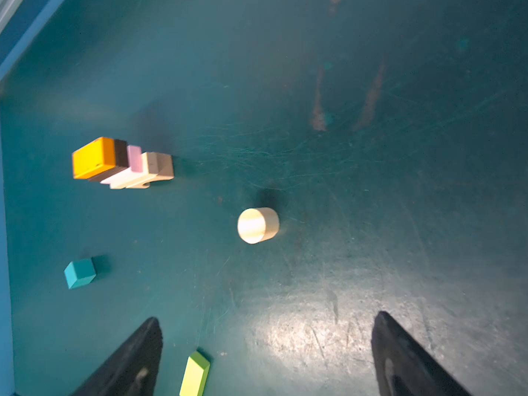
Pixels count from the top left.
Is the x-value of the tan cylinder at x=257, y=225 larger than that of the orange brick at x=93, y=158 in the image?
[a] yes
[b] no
[a]
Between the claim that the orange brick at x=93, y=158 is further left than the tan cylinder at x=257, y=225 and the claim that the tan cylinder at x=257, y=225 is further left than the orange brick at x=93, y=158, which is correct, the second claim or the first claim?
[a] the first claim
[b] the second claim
[a]
